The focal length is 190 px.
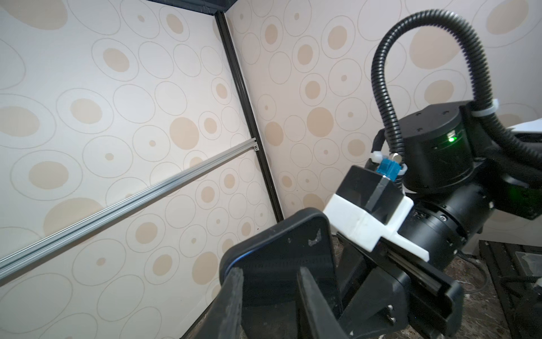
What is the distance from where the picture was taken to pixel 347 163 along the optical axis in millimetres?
711

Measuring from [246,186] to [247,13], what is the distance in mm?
655

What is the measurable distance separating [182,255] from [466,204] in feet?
2.31

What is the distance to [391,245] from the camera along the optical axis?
169 mm

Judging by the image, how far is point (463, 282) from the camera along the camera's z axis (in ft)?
1.56

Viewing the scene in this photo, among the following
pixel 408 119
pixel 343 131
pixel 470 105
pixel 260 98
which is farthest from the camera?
pixel 260 98

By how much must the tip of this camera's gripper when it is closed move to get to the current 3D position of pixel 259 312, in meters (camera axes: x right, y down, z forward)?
(-0.005, 0.034, 0.026)

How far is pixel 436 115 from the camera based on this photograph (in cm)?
17.3

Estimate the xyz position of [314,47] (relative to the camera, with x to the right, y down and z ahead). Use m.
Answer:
(0.156, -0.386, 0.638)

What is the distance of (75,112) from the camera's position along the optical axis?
457 mm

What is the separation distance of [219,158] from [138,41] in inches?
16.40

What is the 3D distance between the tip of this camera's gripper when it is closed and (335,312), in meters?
0.10

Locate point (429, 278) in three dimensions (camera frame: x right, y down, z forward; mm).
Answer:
(124, 78, 145)

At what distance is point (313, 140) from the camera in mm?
760

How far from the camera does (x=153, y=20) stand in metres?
0.60

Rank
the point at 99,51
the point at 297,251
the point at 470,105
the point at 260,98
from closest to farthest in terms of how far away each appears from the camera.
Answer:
1. the point at 297,251
2. the point at 470,105
3. the point at 99,51
4. the point at 260,98

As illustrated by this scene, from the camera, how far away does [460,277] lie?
490mm

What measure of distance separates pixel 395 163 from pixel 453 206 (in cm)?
9.7

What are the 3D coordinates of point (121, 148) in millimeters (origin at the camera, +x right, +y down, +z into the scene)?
(-406, -55, 525)

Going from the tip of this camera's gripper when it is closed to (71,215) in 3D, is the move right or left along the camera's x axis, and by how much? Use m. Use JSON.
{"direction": "left", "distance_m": 0.462}

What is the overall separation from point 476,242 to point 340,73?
62.7 cm

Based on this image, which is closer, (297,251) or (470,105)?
(297,251)

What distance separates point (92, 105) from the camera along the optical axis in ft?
1.58

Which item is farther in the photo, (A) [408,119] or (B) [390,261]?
(A) [408,119]

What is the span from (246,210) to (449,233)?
0.76 m

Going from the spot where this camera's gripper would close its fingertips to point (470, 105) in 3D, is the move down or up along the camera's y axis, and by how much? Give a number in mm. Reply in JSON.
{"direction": "up", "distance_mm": 101}

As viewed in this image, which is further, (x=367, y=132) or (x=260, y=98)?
(x=260, y=98)
